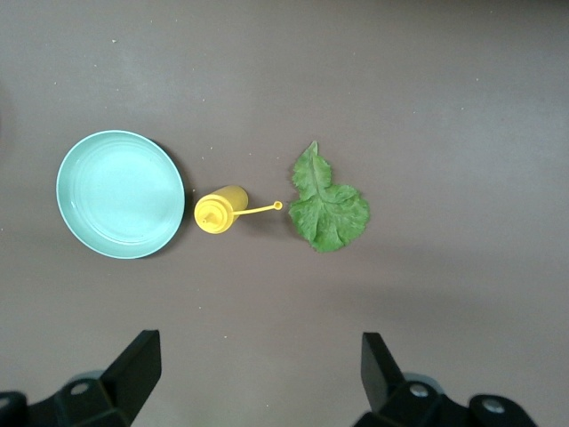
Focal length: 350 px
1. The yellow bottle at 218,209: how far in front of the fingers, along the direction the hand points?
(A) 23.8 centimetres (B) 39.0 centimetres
A
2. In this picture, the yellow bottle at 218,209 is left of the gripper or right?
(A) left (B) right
A
